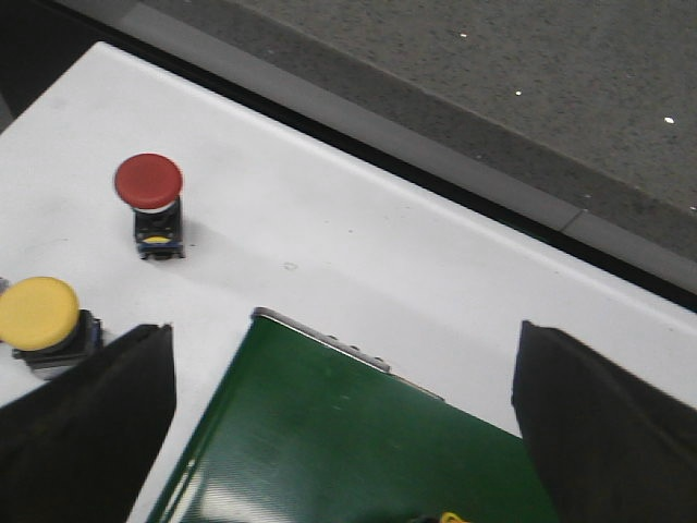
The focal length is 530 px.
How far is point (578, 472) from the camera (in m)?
0.084
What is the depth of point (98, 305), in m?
0.342
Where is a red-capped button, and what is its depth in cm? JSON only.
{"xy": [148, 180], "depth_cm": 30.8}
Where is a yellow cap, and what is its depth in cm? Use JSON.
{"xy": [39, 309], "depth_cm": 26.2}
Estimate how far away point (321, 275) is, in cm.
38.0
